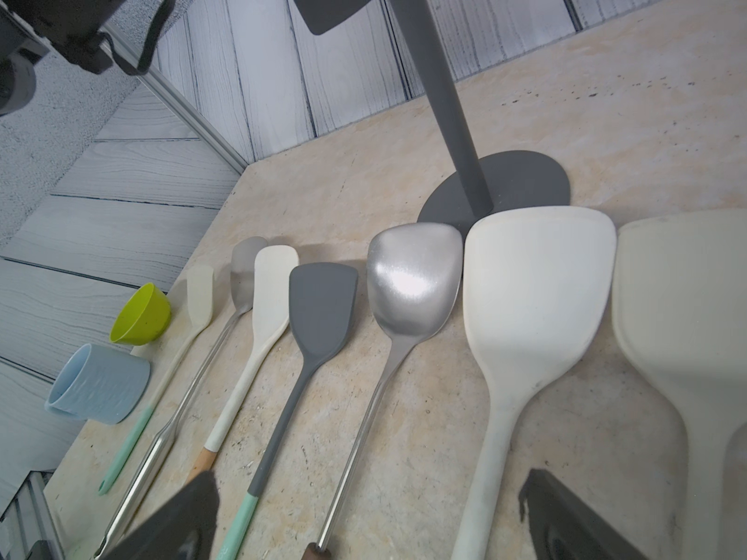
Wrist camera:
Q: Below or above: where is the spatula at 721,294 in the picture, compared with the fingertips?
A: Above
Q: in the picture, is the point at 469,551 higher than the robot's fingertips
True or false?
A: False
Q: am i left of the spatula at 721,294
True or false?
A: True
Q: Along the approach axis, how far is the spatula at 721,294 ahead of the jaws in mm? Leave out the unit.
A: 79
